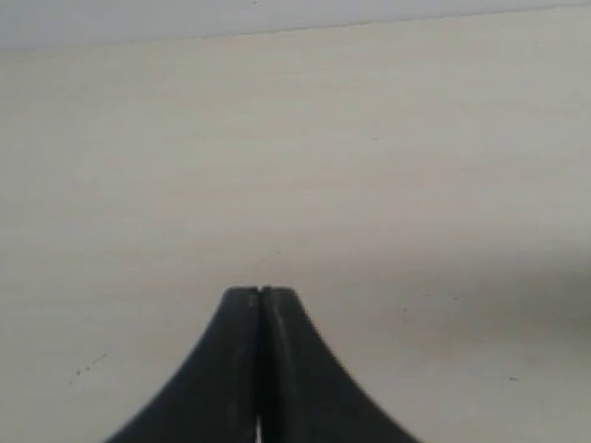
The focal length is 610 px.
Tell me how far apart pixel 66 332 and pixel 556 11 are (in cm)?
56.7

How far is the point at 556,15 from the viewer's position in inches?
24.81

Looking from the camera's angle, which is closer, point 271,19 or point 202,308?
point 202,308

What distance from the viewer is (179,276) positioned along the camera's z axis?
371 mm

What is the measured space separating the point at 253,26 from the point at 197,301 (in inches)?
15.20

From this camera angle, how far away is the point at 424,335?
0.331 meters

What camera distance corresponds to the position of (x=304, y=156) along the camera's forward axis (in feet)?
1.517

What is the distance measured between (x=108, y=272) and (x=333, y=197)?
157mm

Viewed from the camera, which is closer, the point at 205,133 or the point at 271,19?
the point at 205,133

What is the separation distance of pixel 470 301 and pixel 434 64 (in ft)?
0.942

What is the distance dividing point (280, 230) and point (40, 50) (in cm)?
41.5

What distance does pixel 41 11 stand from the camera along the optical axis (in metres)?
0.623

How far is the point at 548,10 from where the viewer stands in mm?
639

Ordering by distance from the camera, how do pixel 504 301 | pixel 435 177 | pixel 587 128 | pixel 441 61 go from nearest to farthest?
pixel 504 301
pixel 435 177
pixel 587 128
pixel 441 61

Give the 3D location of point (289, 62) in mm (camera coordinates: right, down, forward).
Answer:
(-6, -155, 585)

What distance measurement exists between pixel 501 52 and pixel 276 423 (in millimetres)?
558

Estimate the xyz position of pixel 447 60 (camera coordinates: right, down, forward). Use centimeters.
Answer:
(14.2, -15.1, 57.0)

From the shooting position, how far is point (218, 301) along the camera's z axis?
0.354 meters

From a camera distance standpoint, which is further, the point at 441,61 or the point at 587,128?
the point at 441,61

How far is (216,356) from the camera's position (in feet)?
0.295

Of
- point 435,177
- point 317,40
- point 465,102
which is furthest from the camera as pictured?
point 317,40

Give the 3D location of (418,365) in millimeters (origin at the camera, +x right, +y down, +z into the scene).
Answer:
(61, 71, 317)

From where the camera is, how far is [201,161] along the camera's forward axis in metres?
0.464
